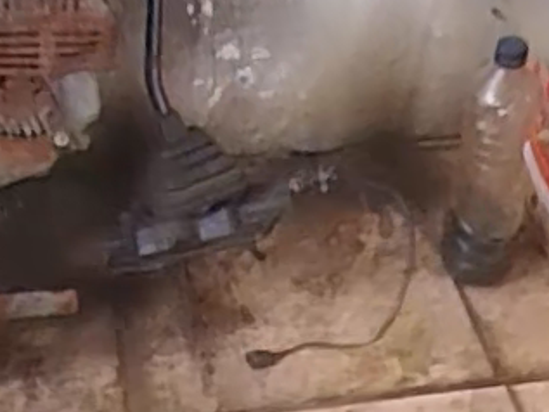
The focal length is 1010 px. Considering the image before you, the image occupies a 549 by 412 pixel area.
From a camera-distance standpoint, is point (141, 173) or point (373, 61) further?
point (373, 61)

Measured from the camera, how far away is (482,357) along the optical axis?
1.10m

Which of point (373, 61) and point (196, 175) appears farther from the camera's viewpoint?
point (373, 61)

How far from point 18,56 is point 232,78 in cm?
38.6

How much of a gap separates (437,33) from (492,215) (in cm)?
26.3

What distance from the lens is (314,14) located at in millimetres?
1230

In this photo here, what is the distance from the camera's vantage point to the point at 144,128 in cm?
106.8

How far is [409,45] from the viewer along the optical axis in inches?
50.36

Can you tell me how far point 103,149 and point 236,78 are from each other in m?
0.24

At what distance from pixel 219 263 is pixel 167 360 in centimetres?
15.7

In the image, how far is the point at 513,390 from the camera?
107.7 centimetres

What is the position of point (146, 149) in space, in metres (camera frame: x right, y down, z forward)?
(-0.136, -0.060, 1.070)

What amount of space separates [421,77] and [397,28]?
8.9cm

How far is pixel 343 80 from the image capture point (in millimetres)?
1297

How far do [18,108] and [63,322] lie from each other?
26.0 cm

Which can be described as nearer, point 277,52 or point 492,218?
point 492,218

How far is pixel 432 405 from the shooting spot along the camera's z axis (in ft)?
3.45

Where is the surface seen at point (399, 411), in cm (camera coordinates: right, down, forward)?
(13.1, 21.5, 104.7)

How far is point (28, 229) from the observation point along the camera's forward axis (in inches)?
44.52

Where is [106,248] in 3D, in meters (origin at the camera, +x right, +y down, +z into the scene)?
(-0.188, 0.047, 1.121)

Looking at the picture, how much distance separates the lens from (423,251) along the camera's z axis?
122.9 centimetres
